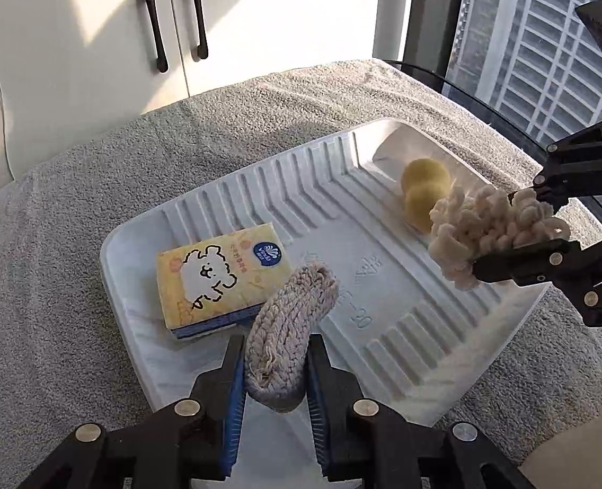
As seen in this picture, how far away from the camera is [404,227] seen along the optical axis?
0.24 meters

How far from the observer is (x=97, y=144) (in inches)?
11.94

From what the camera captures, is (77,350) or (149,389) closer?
(149,389)

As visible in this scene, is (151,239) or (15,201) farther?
(15,201)

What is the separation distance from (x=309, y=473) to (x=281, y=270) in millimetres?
109

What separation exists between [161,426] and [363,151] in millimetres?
261

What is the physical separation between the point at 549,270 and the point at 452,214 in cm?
6.3

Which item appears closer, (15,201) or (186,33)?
(15,201)

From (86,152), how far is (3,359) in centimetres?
23.7

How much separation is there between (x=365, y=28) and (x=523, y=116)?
0.47 m

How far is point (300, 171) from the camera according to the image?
0.811ft

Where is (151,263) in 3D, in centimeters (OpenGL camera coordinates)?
(-9.9, -1.2, -20.1)

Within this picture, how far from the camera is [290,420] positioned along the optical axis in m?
0.15

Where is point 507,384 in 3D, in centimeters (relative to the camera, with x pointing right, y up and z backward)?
(13.4, -8.6, -16.4)

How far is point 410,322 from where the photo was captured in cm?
19.0

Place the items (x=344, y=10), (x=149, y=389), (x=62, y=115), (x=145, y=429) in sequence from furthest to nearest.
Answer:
1. (x=344, y=10)
2. (x=62, y=115)
3. (x=149, y=389)
4. (x=145, y=429)

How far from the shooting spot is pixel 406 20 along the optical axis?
1.729ft

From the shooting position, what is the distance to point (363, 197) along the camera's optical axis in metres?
0.25

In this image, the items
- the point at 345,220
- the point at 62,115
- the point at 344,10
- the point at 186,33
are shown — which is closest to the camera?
the point at 345,220

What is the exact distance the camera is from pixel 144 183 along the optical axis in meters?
0.26

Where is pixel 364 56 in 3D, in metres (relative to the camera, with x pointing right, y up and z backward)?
(0.134, 0.376, -0.571)

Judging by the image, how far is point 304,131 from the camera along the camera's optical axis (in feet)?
1.03

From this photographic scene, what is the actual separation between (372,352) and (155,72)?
0.44m
